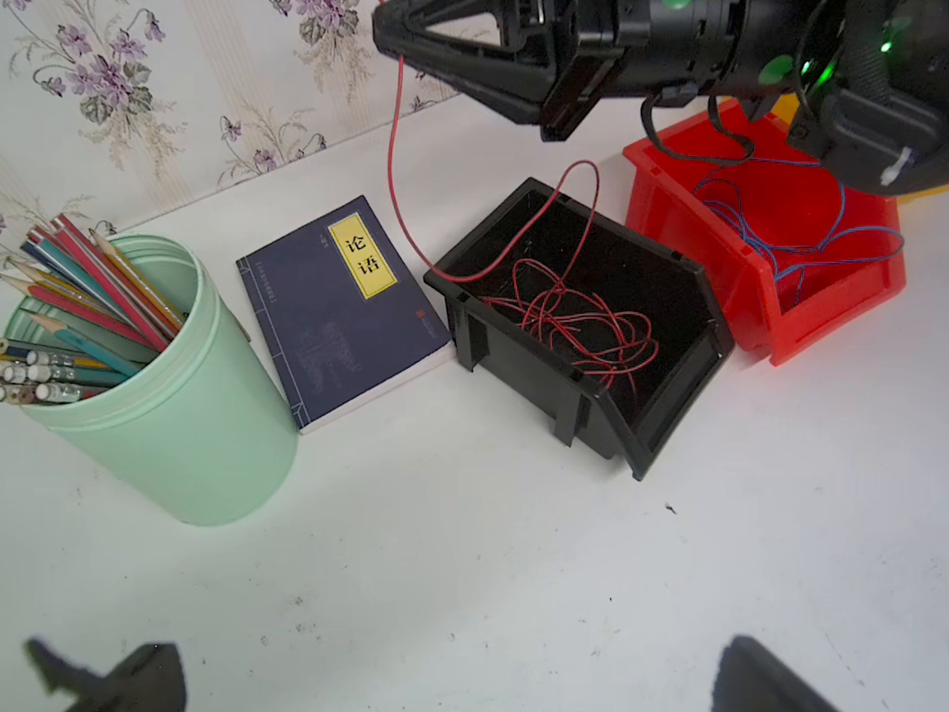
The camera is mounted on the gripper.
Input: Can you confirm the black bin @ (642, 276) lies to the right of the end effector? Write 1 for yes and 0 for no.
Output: 1
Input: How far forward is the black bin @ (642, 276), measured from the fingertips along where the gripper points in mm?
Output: 306 mm
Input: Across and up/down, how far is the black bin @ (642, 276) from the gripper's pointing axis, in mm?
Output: Right: 136 mm and down: 44 mm
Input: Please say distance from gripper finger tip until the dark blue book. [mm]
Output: 368 mm
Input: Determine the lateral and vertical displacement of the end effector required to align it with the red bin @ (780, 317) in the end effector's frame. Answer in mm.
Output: Right: 218 mm and down: 59 mm
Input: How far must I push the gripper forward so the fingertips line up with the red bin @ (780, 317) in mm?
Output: 272 mm
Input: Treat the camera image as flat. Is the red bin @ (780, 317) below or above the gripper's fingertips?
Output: Above
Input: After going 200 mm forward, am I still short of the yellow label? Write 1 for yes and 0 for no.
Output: 1
